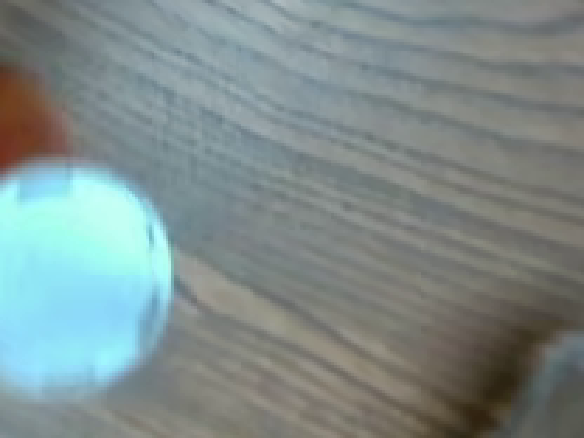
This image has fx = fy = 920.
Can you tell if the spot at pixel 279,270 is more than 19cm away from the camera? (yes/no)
yes
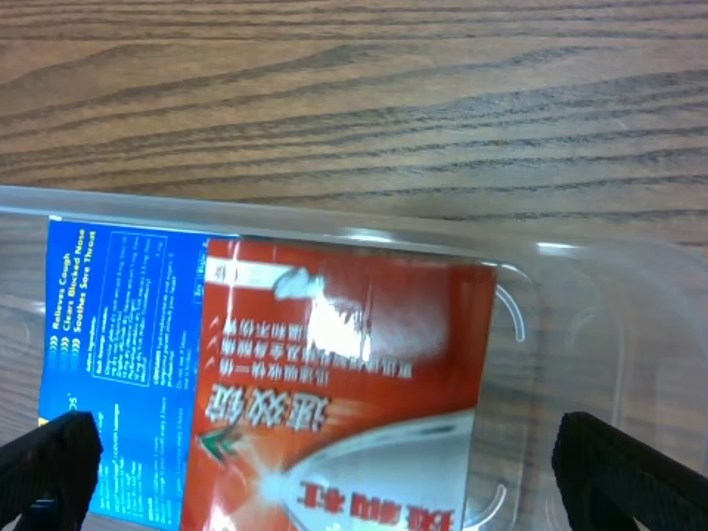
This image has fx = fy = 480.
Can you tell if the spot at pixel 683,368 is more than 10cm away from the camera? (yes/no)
yes
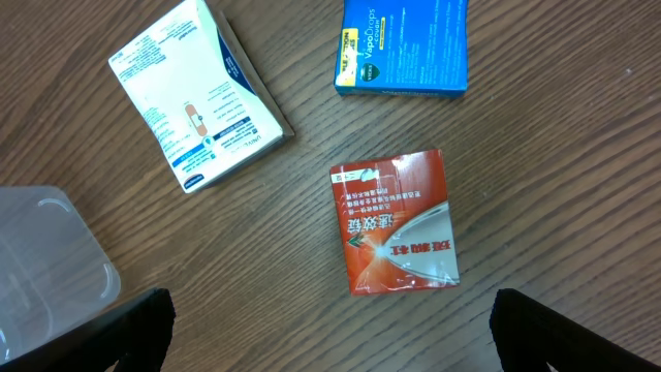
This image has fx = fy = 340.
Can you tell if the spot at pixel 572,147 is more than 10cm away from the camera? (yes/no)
yes
